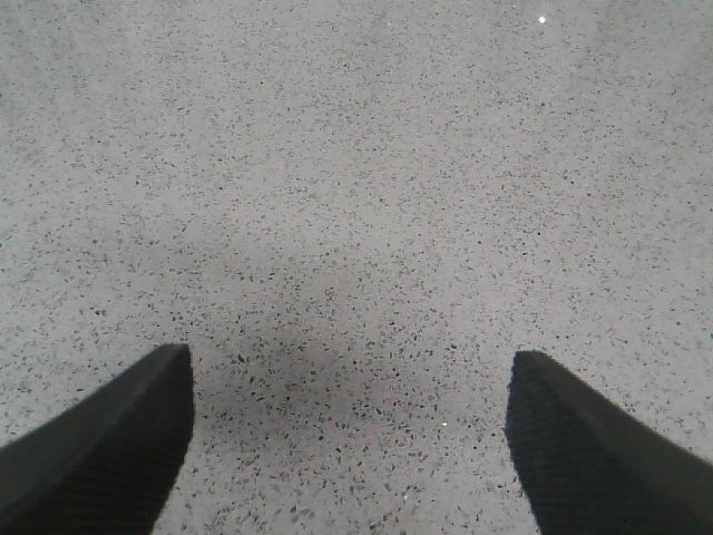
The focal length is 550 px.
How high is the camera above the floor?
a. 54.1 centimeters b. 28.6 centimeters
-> b
